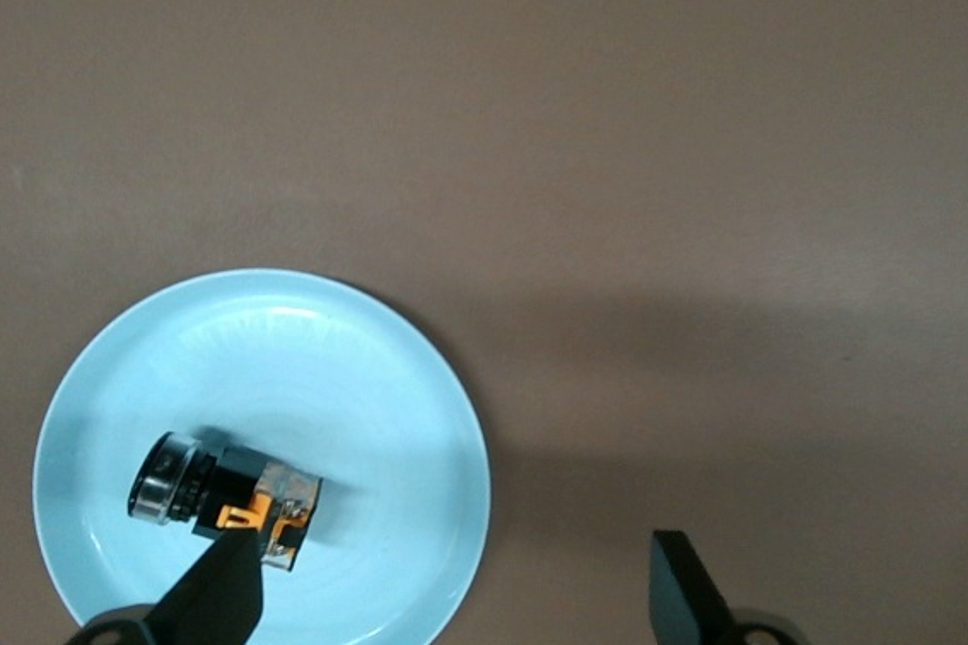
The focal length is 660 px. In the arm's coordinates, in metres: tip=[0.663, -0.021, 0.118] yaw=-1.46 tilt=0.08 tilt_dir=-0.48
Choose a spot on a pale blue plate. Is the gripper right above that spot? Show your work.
Pale blue plate: at (340, 395)
Where the gripper would land: (461, 459)
Gap right in the image ≈ -0.051 m
Gap up in the image ≈ 0.028 m
Image right, in the arm's axes = (cos(yaw), sin(yaw)) = (cos(-1.46), sin(-1.46)) = (0.111, -0.994)
Image up, in the arm's axes = (-sin(yaw), cos(yaw)) = (0.994, 0.111)
Move = gap right · image right + gap up · image up = -0.051 · (0.111, -0.994) + 0.028 · (0.994, 0.111) = (0.022, 0.054) m
Target = tip + move = (0.663, -0.021) + (0.022, 0.054) = (0.685, 0.033) m
Length of the move = √(0.022² + 0.054²) = 0.058 m
Lined up (within 0.02 m)? 0.058 ≥ 0.02, so no
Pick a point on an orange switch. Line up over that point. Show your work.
Orange switch: at (227, 500)
Where the gripper would land: (461, 459)
Gap right in the image ≈ -0.088 m
Gap up in the image ≈ -0.007 m
Image right, in the arm's axes = (cos(yaw), sin(yaw)) = (cos(-1.46), sin(-1.46)) = (0.111, -0.994)
Image up, in the arm's axes = (-sin(yaw), cos(yaw)) = (0.994, 0.111)
Move = gap right · image right + gap up · image up = -0.088 · (0.111, -0.994) + (-0.007) · (0.994, 0.111) = (-0.017, 0.087) m
Target = tip + move = (0.663, -0.021) + (-0.017, 0.087) = (0.646, 0.066) m
Length of the move = √((-0.017)² + 0.087²) = 0.089 m
Lined up already (within 0.02 m)? 0.089 ≥ 0.02, so no
